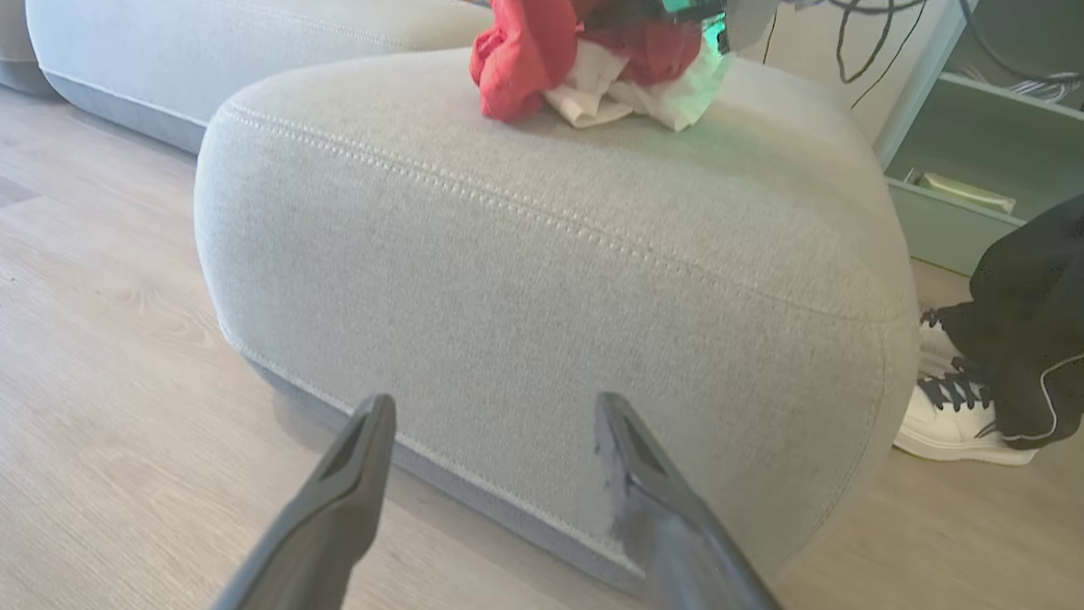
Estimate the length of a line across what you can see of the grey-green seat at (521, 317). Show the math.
Physical size ≈ 54.4 cm
Opposite edges: (214, 303), (916, 337)
Size in pixels = sqrt((916 - 214)^2 + (337 - 303)^2) = 703 px
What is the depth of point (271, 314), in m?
0.44
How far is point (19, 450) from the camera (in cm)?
49.4
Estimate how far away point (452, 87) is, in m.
0.40
